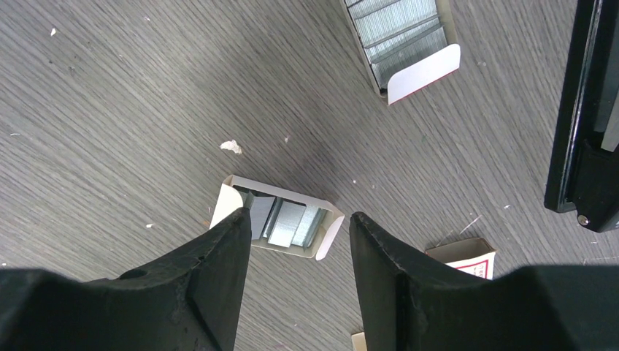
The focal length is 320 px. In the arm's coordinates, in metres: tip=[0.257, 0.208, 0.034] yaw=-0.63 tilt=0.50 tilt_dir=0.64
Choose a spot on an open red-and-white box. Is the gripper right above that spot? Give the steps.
Open red-and-white box: pixel (405, 36)
Spot straight below the gripper: (296, 206)
Offset right in the image ≈ 0.049 m
Offset up in the image ≈ 0.079 m
Image right, in the arm's axes = (cos(yaw), sin(yaw)) = (cos(-0.63), sin(-0.63)) = (0.808, -0.589)
Image up, in the arm's axes = (-sin(yaw), cos(yaw)) = (0.589, 0.808)
Move = offset right × image right + offset up × image up = 0.049 × (0.808, -0.589) + 0.079 × (0.589, 0.808) = (0.086, 0.035) m
New position = tip + move = (0.257, 0.208) + (0.086, 0.035) = (0.343, 0.243) m
Length of the move = √(0.086² + 0.035²) = 0.093 m
Lined up (within 0.02 m)? 0.093 ≥ 0.02, so no
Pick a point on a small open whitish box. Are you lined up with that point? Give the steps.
Small open whitish box: pixel (325, 238)
Spot straight below the gripper: (296, 206)
Offset right in the image ≈ 0.015 m
Offset up in the image ≈ -0.017 m
Image right, in the arm's axes = (cos(yaw), sin(yaw)) = (cos(-0.63), sin(-0.63)) = (0.808, -0.589)
Image up, in the arm's axes = (-sin(yaw), cos(yaw)) = (0.589, 0.808)
Move = offset right × image right + offset up × image up = 0.015 × (0.808, -0.589) + (-0.017) × (0.589, 0.808) = (0.002, -0.023) m
New position = tip + move = (0.257, 0.208) + (0.002, -0.023) = (0.259, 0.185) m
Length of the move = √(0.002² + (-0.023)²) = 0.023 m
Lined up (within 0.02 m)? 0.023 ≥ 0.02, so no
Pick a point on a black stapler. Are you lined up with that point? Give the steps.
Black stapler: pixel (584, 110)
Spot straight below the gripper: (296, 206)
Offset right in the image ≈ 0.154 m
Offset up in the image ≈ 0.044 m
Image right, in the arm's axes = (cos(yaw), sin(yaw)) = (cos(-0.63), sin(-0.63)) = (0.808, -0.589)
Image up, in the arm's axes = (-sin(yaw), cos(yaw)) = (0.589, 0.808)
Move = offset right × image right + offset up × image up = 0.154 × (0.808, -0.589) + 0.044 × (0.589, 0.808) = (0.150, -0.055) m
New position = tip + move = (0.257, 0.208) + (0.150, -0.055) = (0.407, 0.153) m
Length of the move = √(0.150² + (-0.055)²) = 0.160 m
Lined up (within 0.02 m)? 0.160 ≥ 0.02, so no
